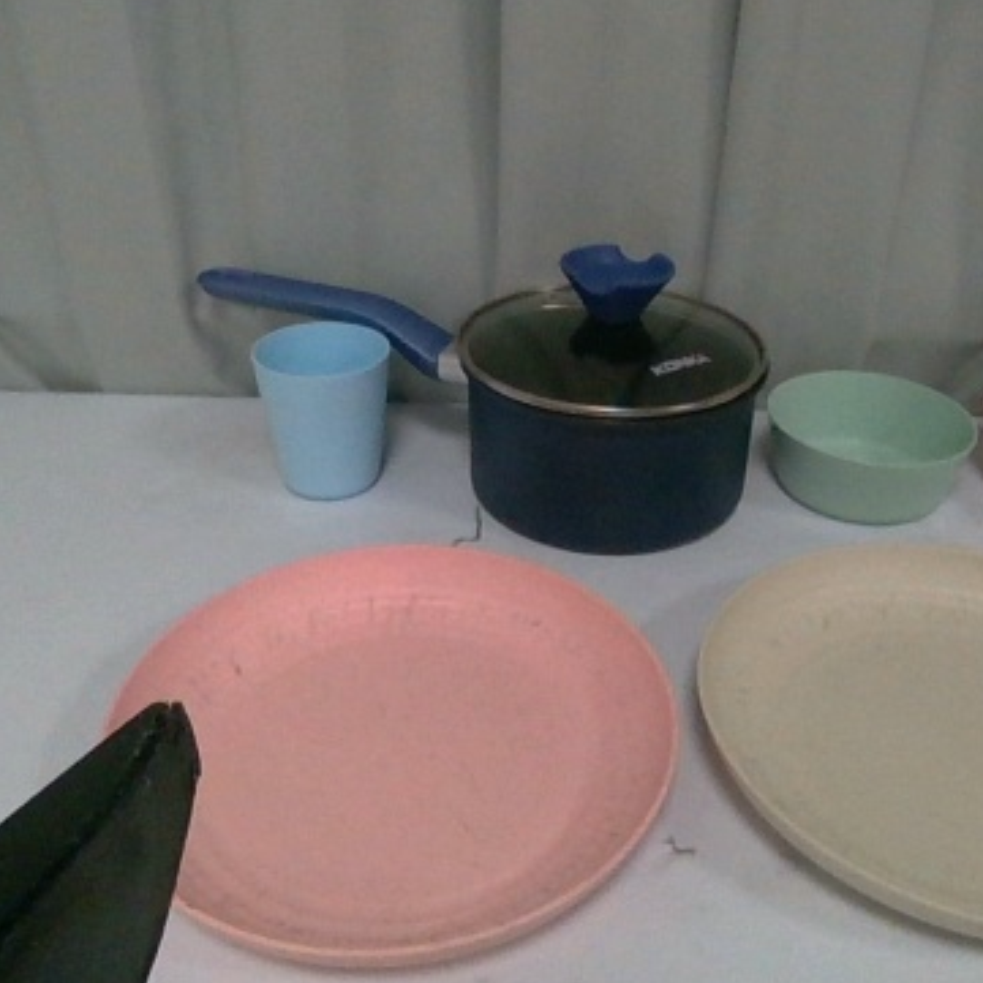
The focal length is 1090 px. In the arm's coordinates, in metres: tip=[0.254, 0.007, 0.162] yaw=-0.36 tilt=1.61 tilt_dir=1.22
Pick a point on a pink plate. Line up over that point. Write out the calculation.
Pink plate: at (401, 744)
Spot straight below the gripper: below the image
Error right in the image ≈ -0.049 m
Error up in the image ≈ 0.269 m
Image right, in the arm's axes = (cos(yaw), sin(yaw)) = (cos(-0.36), sin(-0.36)) = (0.936, -0.352)
Image up, in the arm's axes = (-sin(yaw), cos(yaw)) = (0.352, 0.936)
Move = error right · image right + error up · image up = -0.049 · (0.936, -0.352) + 0.269 · (0.352, 0.936) = (0.049, 0.269) m
New position = tip + move = (0.254, 0.007) + (0.049, 0.269) = (0.303, 0.276) m
Length of the move = √(0.049² + 0.269²) = 0.273 m
Lined up to begin with (within 0.02 m)? 0.273 ≥ 0.02, so no
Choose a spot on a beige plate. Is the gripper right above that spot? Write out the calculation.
Beige plate: at (981, 728)
Spot straight below the gripper: below the image
Error right in the image ≈ 0.198 m
Error up in the image ≈ 0.283 m
Image right, in the arm's axes = (cos(yaw), sin(yaw)) = (cos(-0.36), sin(-0.36)) = (0.936, -0.352)
Image up, in the arm's axes = (-sin(yaw), cos(yaw)) = (0.352, 0.936)
Move = error right · image right + error up · image up = 0.198 · (0.936, -0.352) + 0.283 · (0.352, 0.936) = (0.285, 0.195) m
New position = tip + move = (0.254, 0.007) + (0.285, 0.195) = (0.539, 0.202) m
Length of the move = √(0.285² + 0.195²) = 0.345 m
Lined up (within 0.02 m)? 0.345 ≥ 0.02, so no
